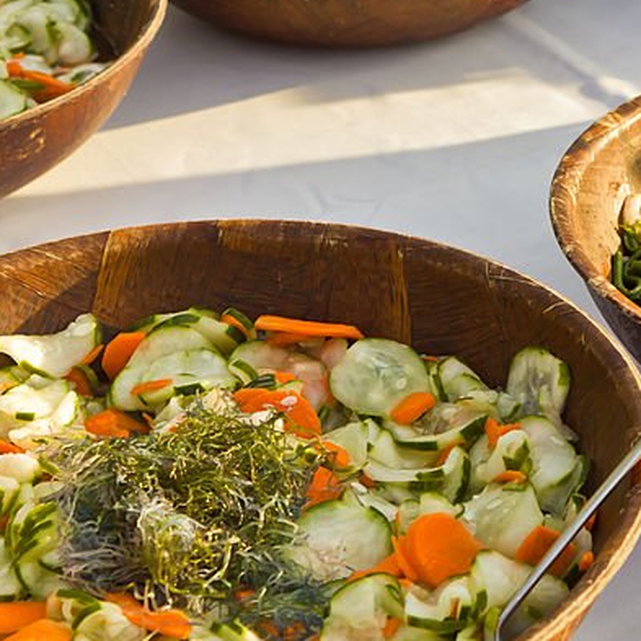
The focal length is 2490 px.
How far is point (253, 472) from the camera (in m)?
1.023
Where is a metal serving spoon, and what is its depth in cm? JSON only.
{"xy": [614, 481], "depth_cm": 101.4}
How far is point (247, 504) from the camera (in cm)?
101.1
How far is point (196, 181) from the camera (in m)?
1.365
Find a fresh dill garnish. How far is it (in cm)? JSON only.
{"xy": [193, 519], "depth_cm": 100.2}
